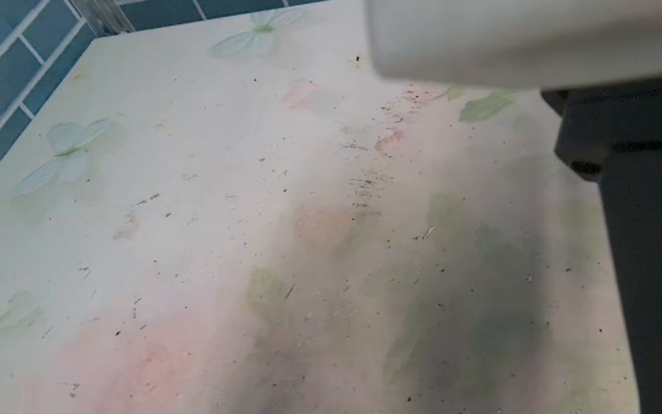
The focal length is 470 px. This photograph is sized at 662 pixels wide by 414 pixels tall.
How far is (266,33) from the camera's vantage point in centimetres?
60.1

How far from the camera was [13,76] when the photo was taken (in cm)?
65.6

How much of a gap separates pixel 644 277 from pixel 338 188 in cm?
31.7

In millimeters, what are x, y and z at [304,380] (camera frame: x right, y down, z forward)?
(-16, 101, 289)

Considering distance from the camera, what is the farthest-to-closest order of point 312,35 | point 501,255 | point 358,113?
point 312,35 > point 358,113 > point 501,255

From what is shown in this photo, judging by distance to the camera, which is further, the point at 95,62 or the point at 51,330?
the point at 95,62

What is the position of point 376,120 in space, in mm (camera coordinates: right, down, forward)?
(43, -66, 434)

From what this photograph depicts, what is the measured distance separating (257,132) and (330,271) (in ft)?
0.61

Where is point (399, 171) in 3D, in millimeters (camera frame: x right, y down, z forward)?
(56, -23, 382)

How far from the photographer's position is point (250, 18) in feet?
2.09

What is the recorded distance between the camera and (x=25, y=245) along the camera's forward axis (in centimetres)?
48.3

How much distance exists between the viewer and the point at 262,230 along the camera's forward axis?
39.0 centimetres

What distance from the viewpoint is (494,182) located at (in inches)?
13.43

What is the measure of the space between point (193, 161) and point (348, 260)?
20.8 cm

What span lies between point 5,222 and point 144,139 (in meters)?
0.14

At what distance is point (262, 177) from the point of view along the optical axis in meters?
0.43

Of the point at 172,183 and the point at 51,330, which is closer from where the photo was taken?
the point at 51,330

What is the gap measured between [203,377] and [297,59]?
334 millimetres

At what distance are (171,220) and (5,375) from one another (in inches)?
6.24

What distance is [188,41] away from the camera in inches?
25.52

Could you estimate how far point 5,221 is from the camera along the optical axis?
1.703ft

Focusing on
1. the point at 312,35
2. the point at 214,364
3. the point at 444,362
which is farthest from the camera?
the point at 312,35

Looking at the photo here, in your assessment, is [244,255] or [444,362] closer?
[444,362]
